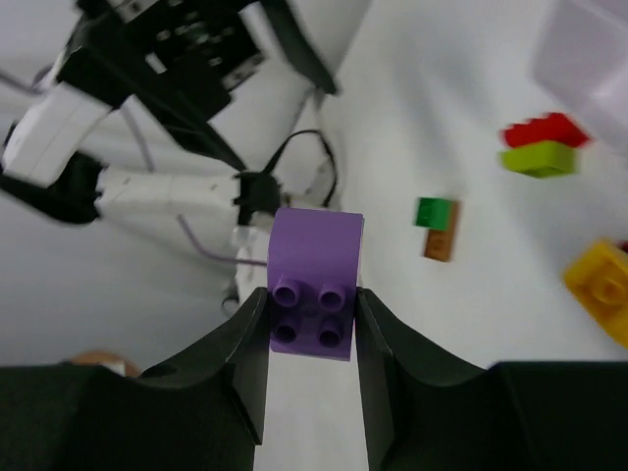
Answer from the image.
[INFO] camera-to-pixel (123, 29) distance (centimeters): 24
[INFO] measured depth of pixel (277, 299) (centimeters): 13
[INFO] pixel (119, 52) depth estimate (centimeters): 23
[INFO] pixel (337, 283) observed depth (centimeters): 13
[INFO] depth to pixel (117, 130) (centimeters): 78
